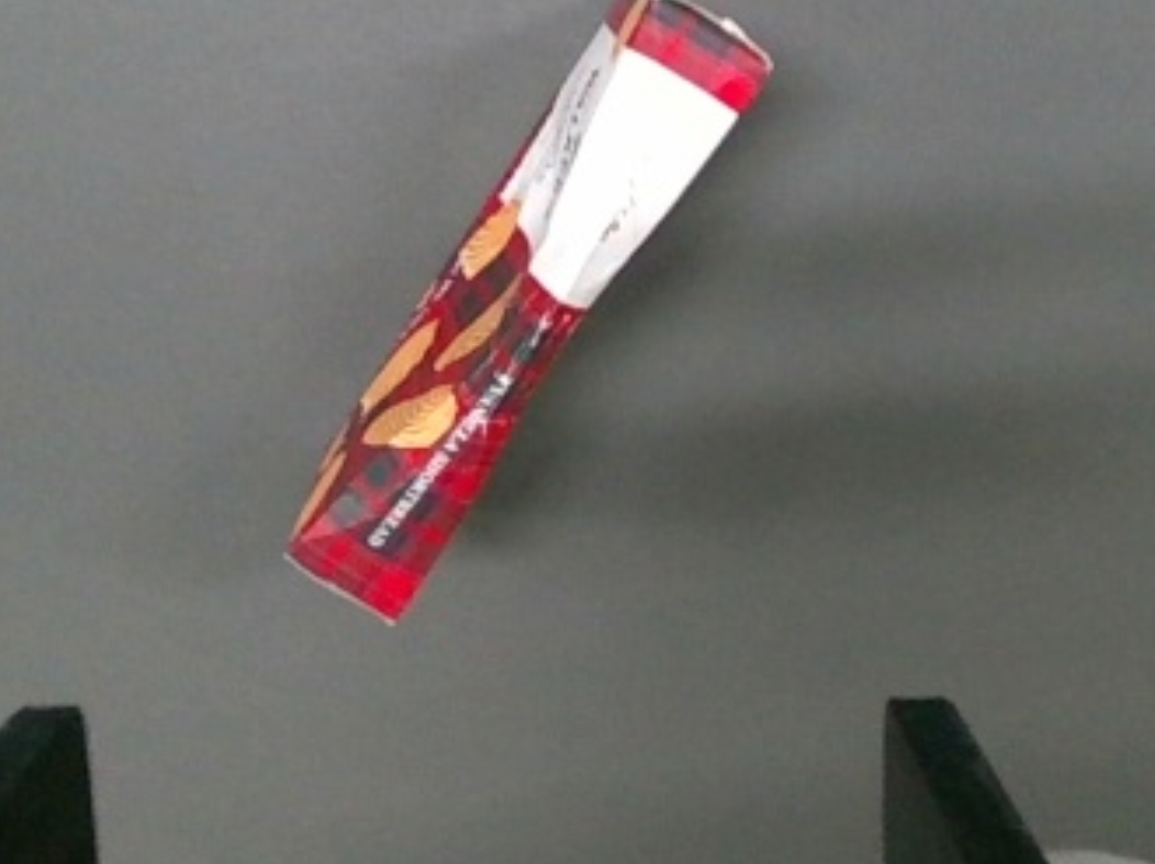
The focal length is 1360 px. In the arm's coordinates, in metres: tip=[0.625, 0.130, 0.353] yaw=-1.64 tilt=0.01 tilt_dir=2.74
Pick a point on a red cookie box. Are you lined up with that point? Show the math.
Red cookie box: pixel (533, 299)
Going straight down, the gripper lands at: (534, 316)
Offset right in the picture ≈ 0.000 m
Offset up in the picture ≈ 0.004 m
Picture right, in the arm's axes = (cos(yaw), sin(yaw)) = (cos(-1.64), sin(-1.64)) = (-0.069, -0.998)
Picture up, in the arm's axes = (-sin(yaw), cos(yaw)) = (0.998, -0.069)
Move = offset right × picture right + offset up × picture up = 0.000 × (-0.069, -0.998) + 0.004 × (0.998, -0.069) = (0.004, 0.000) m
Goal = tip + move = (0.625, 0.130) + (0.004, 0.000) = (0.629, 0.130) m
Distance to move = √(0.004² + 0.000²) = 0.004 m
Lined up (within 0.02 m)? 0.004 < 0.02, so yes
